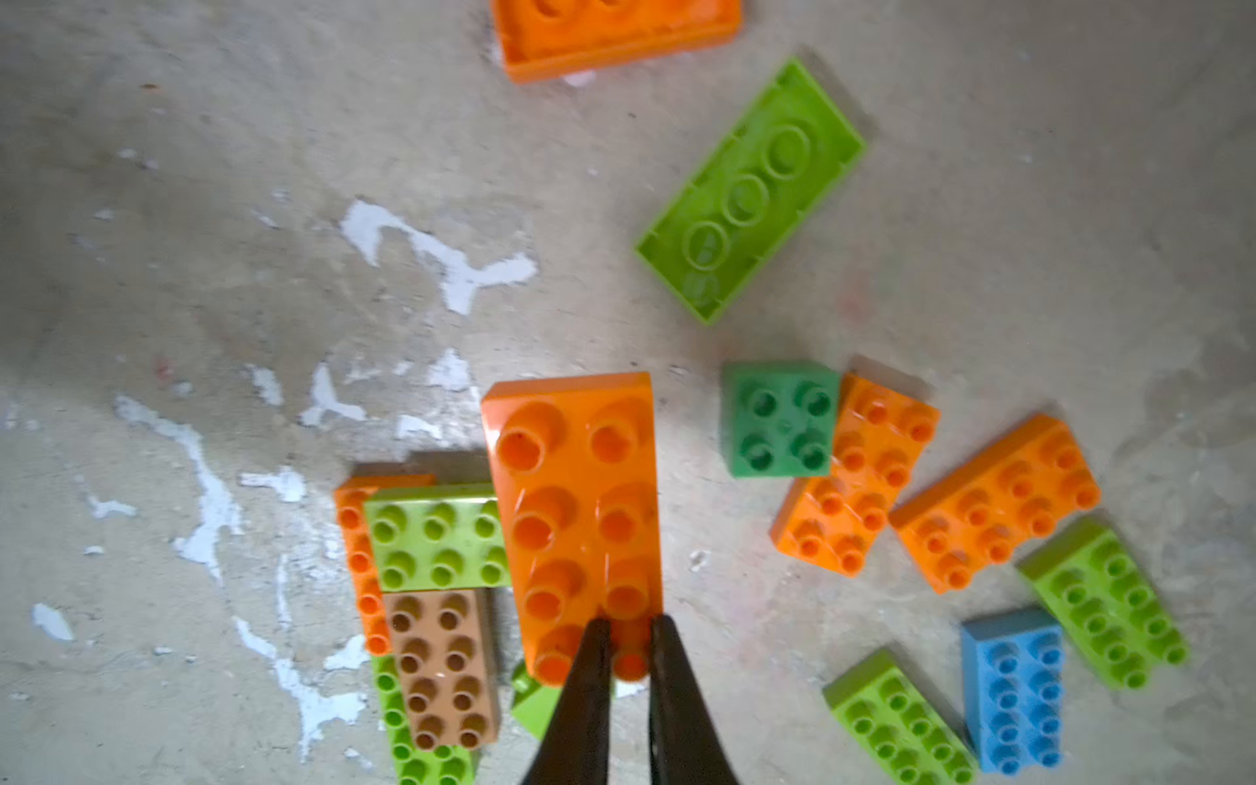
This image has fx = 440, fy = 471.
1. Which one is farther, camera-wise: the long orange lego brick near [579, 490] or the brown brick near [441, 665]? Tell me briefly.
Probably the brown brick.
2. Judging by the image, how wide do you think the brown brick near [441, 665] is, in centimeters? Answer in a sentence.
I'd say 3.2 cm.
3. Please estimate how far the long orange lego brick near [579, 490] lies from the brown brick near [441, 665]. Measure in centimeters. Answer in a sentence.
My estimate is 11.6 cm.
